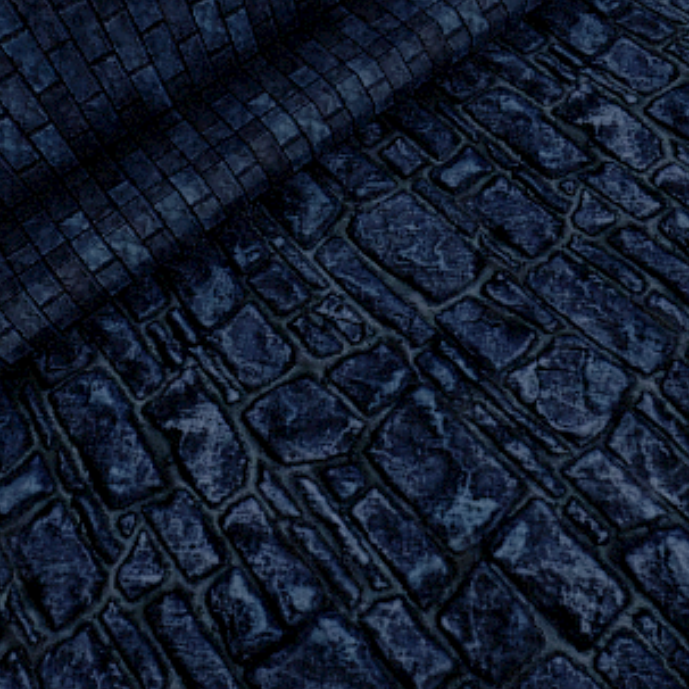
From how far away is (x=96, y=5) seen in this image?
4.26m

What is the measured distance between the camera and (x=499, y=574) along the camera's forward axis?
376 cm

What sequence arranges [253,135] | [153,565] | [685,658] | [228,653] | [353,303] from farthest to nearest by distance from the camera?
[253,135] > [353,303] > [153,565] > [228,653] > [685,658]

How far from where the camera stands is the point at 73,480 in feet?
14.3

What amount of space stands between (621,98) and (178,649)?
448 centimetres

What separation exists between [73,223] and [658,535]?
3949 millimetres

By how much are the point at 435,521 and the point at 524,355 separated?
1098 mm

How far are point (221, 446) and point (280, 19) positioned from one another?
3.06m

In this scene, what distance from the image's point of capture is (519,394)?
164 inches

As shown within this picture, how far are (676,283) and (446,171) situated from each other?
1.67m

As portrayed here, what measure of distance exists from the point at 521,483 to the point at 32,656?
2710 millimetres

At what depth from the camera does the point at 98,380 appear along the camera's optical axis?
15.2 ft

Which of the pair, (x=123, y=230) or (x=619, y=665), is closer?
(x=619, y=665)

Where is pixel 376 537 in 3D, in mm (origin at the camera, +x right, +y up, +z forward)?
(179, -1014, 3942)

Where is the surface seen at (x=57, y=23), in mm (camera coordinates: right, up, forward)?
(-1664, 1882, 4201)

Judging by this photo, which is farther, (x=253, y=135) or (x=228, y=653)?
(x=253, y=135)

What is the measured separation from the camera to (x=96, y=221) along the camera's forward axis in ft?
15.7

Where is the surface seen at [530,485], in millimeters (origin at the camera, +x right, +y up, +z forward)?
(1010, -745, 3929)

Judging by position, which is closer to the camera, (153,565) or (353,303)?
(153,565)

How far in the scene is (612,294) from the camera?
4343 mm

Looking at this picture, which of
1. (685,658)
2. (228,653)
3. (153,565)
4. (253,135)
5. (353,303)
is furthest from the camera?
(253,135)

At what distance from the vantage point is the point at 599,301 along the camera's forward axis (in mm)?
4338

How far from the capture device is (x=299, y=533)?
4.02 metres
